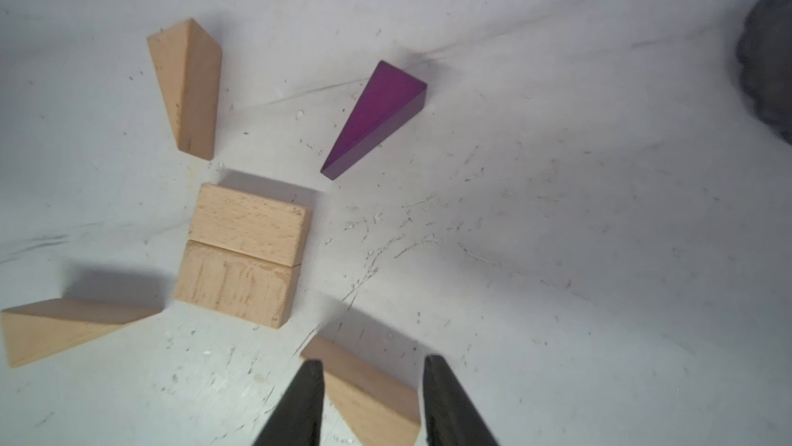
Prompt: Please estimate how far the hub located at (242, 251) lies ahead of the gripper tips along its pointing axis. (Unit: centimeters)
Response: ~8 cm.

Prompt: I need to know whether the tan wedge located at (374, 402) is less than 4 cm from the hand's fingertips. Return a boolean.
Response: False

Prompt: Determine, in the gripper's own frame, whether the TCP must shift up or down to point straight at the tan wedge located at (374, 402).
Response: Down.

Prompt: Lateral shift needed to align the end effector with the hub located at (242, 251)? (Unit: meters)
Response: Left 0.07 m.

